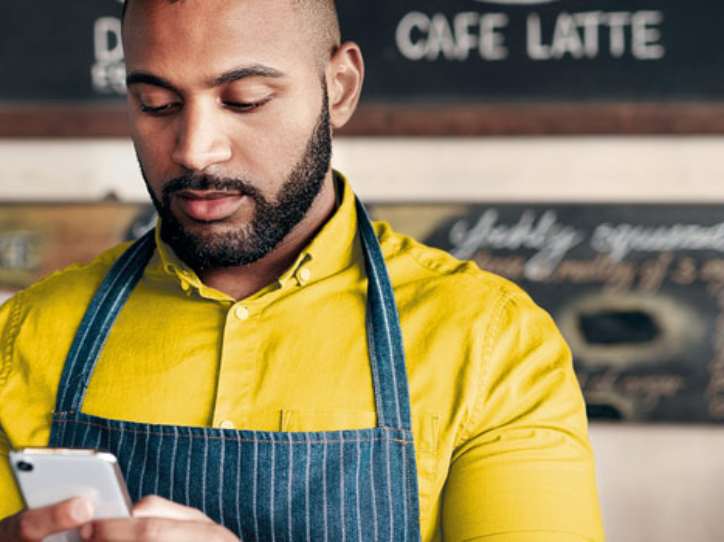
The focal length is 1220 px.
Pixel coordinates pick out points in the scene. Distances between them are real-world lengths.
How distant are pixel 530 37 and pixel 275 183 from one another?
1.82 meters

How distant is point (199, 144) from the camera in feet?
3.66

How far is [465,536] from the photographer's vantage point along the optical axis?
1.12 metres

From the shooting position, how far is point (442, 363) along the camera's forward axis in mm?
1183

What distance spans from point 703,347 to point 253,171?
2.01 m

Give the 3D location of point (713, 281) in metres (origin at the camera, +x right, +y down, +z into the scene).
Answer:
(0.81, 0.02, 2.93)

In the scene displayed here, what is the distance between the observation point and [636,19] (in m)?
2.86

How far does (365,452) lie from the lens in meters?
1.16

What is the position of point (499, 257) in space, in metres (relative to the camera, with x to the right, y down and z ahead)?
(0.32, -0.03, 2.94)

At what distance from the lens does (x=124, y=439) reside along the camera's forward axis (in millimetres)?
1189

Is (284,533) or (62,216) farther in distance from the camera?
(62,216)

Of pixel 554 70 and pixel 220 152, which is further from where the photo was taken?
pixel 554 70

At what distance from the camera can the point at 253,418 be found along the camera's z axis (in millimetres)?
1178

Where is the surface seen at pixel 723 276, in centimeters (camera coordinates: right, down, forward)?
(83, 1, 293)

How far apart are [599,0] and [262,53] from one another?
1899mm

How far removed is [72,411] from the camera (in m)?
1.20

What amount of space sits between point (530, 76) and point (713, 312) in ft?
2.27

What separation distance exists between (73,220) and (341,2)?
0.85m

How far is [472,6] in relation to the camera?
288cm

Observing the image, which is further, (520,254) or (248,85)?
(520,254)

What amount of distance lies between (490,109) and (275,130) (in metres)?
1.79
